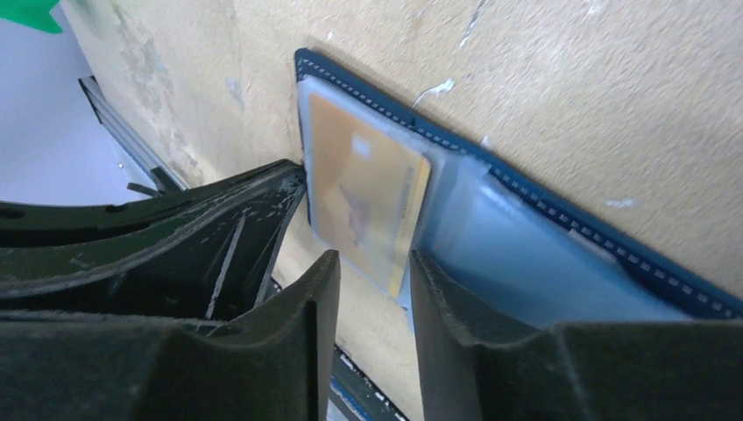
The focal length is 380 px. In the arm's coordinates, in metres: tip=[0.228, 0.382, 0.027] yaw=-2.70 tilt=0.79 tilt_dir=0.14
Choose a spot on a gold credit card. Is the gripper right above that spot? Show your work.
Gold credit card: at (370, 174)
Where the gripper would land: (391, 243)
Gap right in the picture ≈ -0.010 m
Gap up in the picture ≈ 0.030 m
Picture right, in the arm's axes = (cos(yaw), sin(yaw)) = (cos(-2.70), sin(-2.70)) = (-0.904, -0.427)
Picture up, in the arm's axes = (-sin(yaw), cos(yaw)) = (0.427, -0.904)
Move = gap right × picture right + gap up × picture up = -0.010 × (-0.904, -0.427) + 0.030 × (0.427, -0.904) = (0.022, -0.023) m
Target = tip + move = (0.228, 0.382) + (0.022, -0.023) = (0.250, 0.359) m
Distance to move = √(0.022² + (-0.023)²) = 0.032 m
Lined up (within 0.02 m)? 0.032 ≥ 0.02, so no
